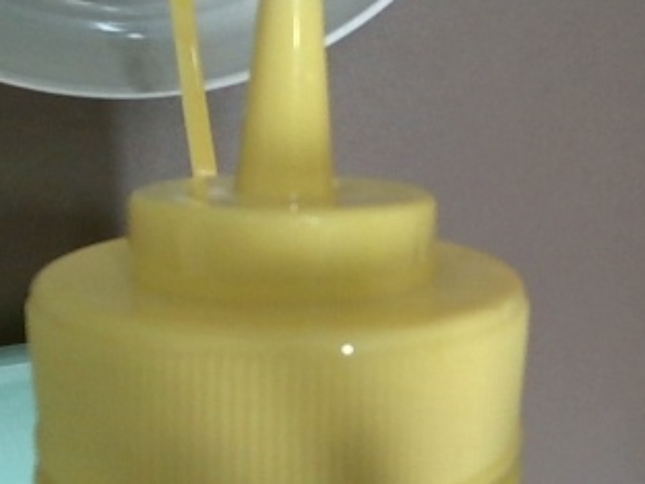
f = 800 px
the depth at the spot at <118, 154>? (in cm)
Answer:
Approximately 24.5cm
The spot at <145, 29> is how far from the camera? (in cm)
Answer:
Approximately 21.4cm
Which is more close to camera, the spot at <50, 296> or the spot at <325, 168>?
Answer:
The spot at <50, 296>
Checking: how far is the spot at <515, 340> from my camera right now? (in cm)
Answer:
Approximately 11.4cm
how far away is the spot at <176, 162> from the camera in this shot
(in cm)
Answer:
Approximately 25.2cm
